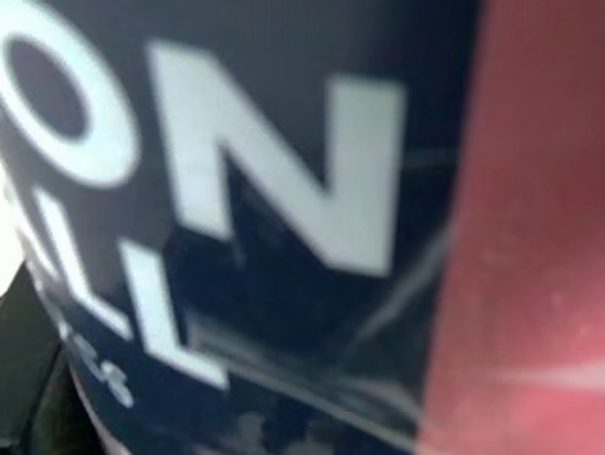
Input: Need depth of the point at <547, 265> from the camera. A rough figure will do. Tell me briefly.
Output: Roughly 5 cm.
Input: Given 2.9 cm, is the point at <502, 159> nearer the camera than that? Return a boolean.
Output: false
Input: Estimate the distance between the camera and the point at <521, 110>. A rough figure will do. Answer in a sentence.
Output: It's 4 cm away.
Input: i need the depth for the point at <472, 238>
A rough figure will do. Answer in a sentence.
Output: The point at <472, 238> sits about 5 cm away.
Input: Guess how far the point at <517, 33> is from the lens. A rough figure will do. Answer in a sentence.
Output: I'd estimate 4 cm.
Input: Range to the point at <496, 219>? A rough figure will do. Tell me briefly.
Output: Somewhere near 4 cm.
